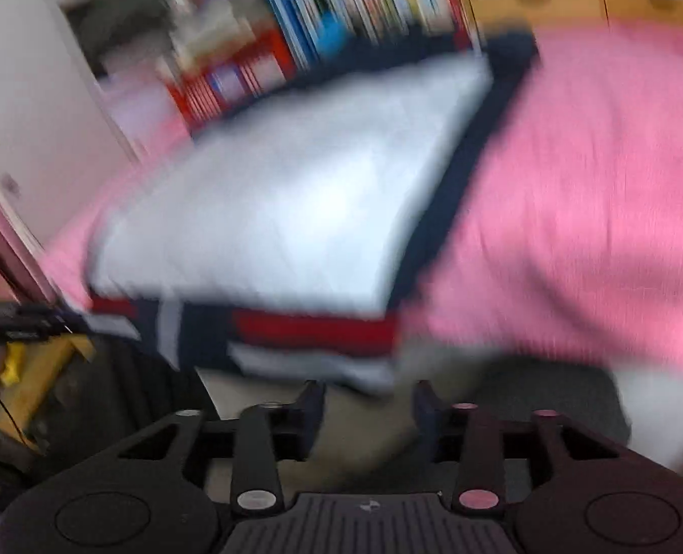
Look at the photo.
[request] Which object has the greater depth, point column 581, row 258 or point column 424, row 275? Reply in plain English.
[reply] Point column 424, row 275 is deeper.
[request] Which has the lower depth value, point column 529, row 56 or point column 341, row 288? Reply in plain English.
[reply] Point column 341, row 288 is the nearer one.
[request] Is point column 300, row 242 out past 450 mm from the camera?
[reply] No.
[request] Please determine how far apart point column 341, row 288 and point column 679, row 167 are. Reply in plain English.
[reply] It's about 179 mm.
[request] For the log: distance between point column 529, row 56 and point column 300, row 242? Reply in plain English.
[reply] Approximately 289 mm.
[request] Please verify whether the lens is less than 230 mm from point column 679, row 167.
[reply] Yes.
